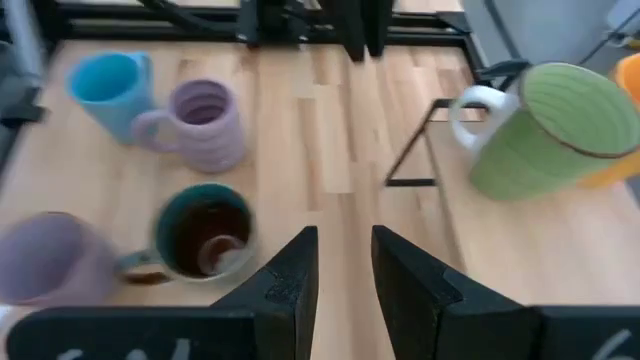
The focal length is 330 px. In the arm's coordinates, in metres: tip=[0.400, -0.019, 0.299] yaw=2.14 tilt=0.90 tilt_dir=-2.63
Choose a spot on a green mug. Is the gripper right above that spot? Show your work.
Green mug: at (563, 126)
Spot straight below the gripper: (306, 333)
Error right in the image ≈ 0.199 m
Error up in the image ≈ 0.135 m
Image right, in the arm's axes = (cos(yaw), sin(yaw)) = (cos(2.14), sin(2.14)) = (-0.539, 0.842)
Image up, in the arm's axes = (-sin(yaw), cos(yaw)) = (-0.842, -0.539)
Move = error right · image right + error up · image up = 0.199 · (-0.539, 0.842) + 0.135 · (-0.842, -0.539) = (-0.221, 0.095) m
New position = tip + move = (0.400, -0.019) + (-0.221, 0.095) = (0.179, 0.076) m
Length of the move = √((-0.221)² + 0.095²) = 0.241 m
Lined up (within 0.02 m)? 0.241 ≥ 0.02, so no
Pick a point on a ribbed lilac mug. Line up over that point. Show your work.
Ribbed lilac mug: at (201, 114)
Spot straight below the gripper: (306, 333)
Error right in the image ≈ -0.147 m
Error up in the image ≈ 0.252 m
Image right, in the arm's axes = (cos(yaw), sin(yaw)) = (cos(2.14), sin(2.14)) = (-0.539, 0.842)
Image up, in the arm's axes = (-sin(yaw), cos(yaw)) = (-0.842, -0.539)
Move = error right · image right + error up · image up = -0.147 · (-0.539, 0.842) + 0.252 · (-0.842, -0.539) = (-0.133, -0.260) m
New position = tip + move = (0.400, -0.019) + (-0.133, -0.260) = (0.267, -0.279) m
Length of the move = √((-0.133)² + (-0.260)²) = 0.292 m
Already lined up (within 0.02 m)? 0.292 ≥ 0.02, so no
